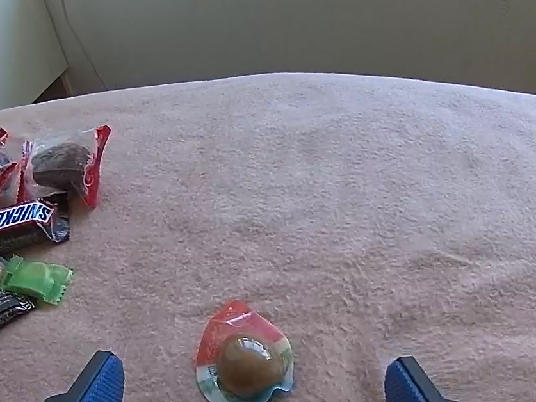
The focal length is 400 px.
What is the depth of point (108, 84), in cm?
78.4
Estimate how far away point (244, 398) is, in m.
0.150
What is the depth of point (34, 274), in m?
0.205
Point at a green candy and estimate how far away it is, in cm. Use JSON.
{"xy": [36, 279], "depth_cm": 20.3}
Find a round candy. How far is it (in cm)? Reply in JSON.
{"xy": [250, 365], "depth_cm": 14.7}
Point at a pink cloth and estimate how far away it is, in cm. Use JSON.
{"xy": [463, 230], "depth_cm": 19.1}
